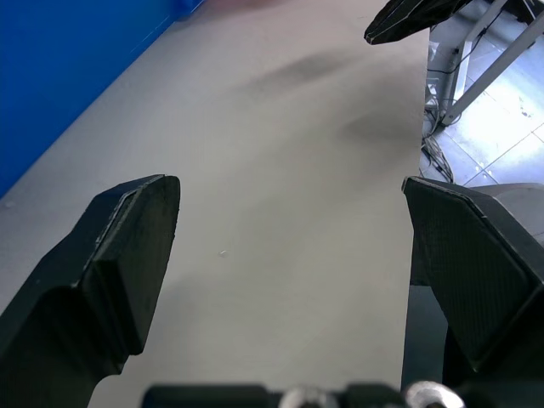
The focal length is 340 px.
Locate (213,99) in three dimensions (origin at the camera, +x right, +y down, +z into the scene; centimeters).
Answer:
(-3.9, -7.0, 22.6)

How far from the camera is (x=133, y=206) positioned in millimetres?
68

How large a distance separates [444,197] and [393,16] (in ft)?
0.590

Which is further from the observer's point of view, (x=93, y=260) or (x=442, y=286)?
(x=442, y=286)

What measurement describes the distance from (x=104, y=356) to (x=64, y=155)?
151 mm

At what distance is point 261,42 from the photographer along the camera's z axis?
0.276 metres

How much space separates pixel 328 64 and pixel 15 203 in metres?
0.237

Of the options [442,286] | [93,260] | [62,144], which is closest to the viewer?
[93,260]

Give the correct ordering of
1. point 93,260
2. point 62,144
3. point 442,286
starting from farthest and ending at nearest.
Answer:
1. point 62,144
2. point 442,286
3. point 93,260

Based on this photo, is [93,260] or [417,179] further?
[417,179]

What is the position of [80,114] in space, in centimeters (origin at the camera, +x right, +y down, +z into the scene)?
(-11.4, -5.3, 19.8)

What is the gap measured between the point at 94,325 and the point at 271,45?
267 millimetres

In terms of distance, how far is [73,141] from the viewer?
18.5cm

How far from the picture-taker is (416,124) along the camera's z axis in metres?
0.252

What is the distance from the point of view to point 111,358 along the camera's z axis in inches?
2.54

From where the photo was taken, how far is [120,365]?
0.218 ft

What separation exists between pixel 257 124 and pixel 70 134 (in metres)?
0.110

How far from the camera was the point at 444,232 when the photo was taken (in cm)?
7.7

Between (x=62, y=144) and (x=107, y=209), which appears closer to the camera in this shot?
(x=107, y=209)

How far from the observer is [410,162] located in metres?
0.227

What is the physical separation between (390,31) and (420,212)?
6.84 inches

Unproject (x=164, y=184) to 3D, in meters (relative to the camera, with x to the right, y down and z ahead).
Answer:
(-0.028, -0.005, 0.086)

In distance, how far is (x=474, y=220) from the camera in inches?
2.64
